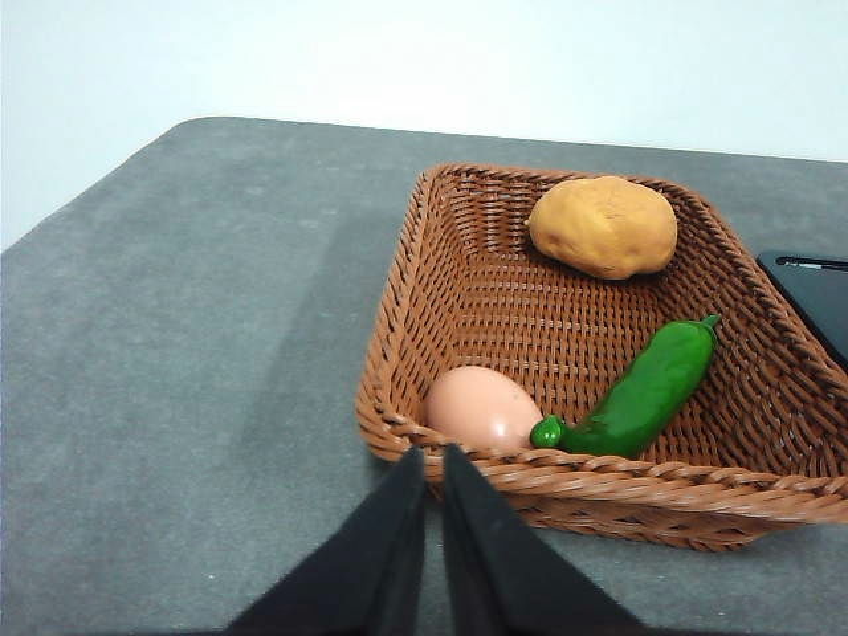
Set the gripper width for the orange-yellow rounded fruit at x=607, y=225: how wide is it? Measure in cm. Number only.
6.3
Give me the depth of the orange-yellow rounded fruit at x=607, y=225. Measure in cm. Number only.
36.7
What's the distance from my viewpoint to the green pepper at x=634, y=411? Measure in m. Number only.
0.263
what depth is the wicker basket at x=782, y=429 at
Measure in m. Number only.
0.256
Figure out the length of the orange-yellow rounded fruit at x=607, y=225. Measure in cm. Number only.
9.0
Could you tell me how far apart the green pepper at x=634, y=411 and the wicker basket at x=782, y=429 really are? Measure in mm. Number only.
61
